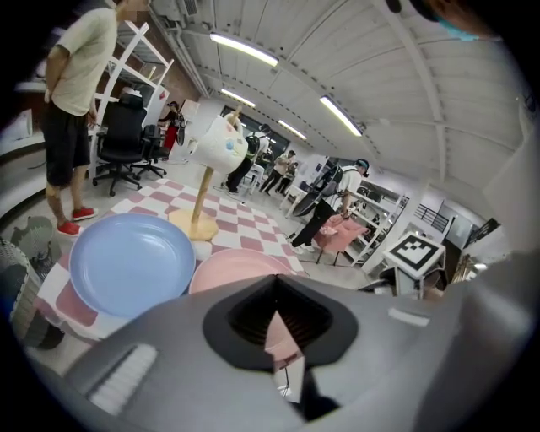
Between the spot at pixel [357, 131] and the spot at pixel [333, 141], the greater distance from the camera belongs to the spot at pixel [333, 141].
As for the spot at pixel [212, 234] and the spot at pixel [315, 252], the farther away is the spot at pixel [315, 252].
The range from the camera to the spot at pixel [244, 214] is 0.6 meters.
